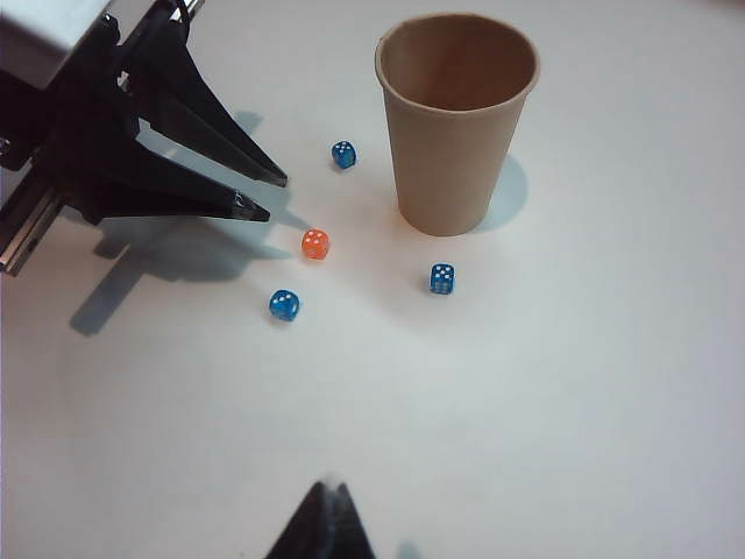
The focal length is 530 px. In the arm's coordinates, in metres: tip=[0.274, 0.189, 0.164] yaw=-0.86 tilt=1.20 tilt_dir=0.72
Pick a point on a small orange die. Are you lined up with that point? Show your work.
Small orange die: at (314, 239)
Spot straight below the gripper: below the image
Error right in the image ≈ -0.033 m
Error up in the image ≈ 0.161 m
Image right, in the arm's axes = (cos(yaw), sin(yaw)) = (cos(-0.86), sin(-0.86)) = (0.652, -0.758)
Image up, in the arm's axes = (-sin(yaw), cos(yaw)) = (0.758, 0.652)
Move = error right · image right + error up · image up = -0.033 · (0.652, -0.758) + 0.161 · (0.758, 0.652) = (0.101, 0.130) m
Goal = tip + move = (0.274, 0.189) + (0.101, 0.130) = (0.375, 0.319) m
Distance to move = √(0.101² + 0.130²) = 0.165 m
Lined up (within 0.02 m)? 0.165 ≥ 0.02, so no
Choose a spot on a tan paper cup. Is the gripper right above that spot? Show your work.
Tan paper cup: at (456, 72)
Spot straight below the gripper: below the image
Error right in the image ≈ 0.043 m
Error up in the image ≈ 0.224 m
Image right, in the arm's axes = (cos(yaw), sin(yaw)) = (cos(-0.86), sin(-0.86)) = (0.652, -0.758)
Image up, in the arm's axes = (-sin(yaw), cos(yaw)) = (0.758, 0.652)
Move = error right · image right + error up · image up = 0.043 · (0.652, -0.758) + 0.224 · (0.758, 0.652) = (0.198, 0.113) m
Goal = tip + move = (0.274, 0.189) + (0.198, 0.113) = (0.472, 0.302) m
Distance to move = √(0.198² + 0.113²) = 0.228 m
Lined up (within 0.02 m)? 0.228 ≥ 0.02, so no
